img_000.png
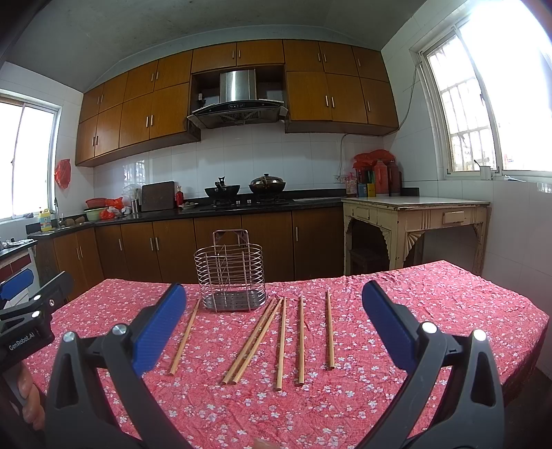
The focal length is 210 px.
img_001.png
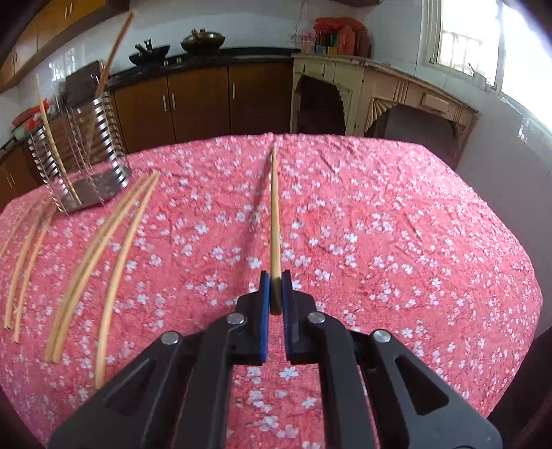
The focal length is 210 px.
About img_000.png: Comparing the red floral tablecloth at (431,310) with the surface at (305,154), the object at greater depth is the surface at (305,154).
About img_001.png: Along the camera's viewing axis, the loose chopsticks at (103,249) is 16 cm out.
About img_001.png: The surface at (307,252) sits 17 cm from the camera.
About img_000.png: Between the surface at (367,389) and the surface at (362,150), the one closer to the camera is the surface at (367,389).
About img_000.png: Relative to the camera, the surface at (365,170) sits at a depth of 190 cm.
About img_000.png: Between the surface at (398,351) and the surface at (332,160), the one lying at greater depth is the surface at (332,160).
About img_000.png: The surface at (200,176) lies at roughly 199 cm from the camera.
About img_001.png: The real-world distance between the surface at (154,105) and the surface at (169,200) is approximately 119 cm.
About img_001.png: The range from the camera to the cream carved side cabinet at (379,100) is 53 cm.
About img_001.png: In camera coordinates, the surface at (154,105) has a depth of 97 cm.
